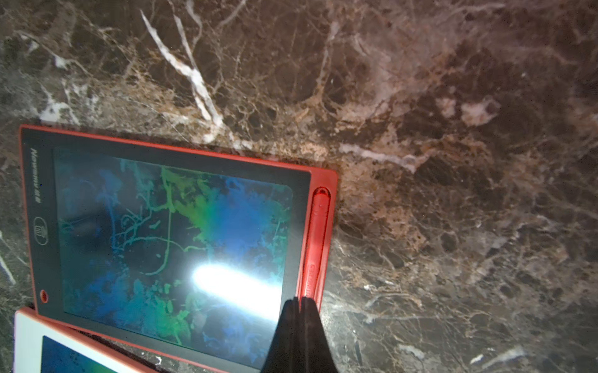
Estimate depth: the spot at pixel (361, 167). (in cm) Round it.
12
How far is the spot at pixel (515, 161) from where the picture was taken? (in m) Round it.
0.11
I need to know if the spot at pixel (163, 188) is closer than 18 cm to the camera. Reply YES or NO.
YES
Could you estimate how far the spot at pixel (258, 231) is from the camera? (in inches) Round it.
5
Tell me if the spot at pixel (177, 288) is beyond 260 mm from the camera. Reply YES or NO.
NO
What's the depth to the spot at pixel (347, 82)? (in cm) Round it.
11
